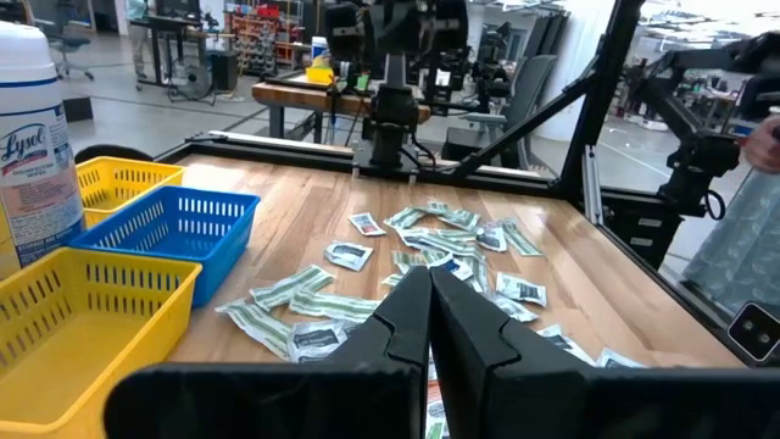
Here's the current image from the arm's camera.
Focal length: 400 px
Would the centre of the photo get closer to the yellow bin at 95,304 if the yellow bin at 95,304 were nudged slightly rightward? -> Yes.
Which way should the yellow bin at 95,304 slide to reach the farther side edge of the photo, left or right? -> Right.
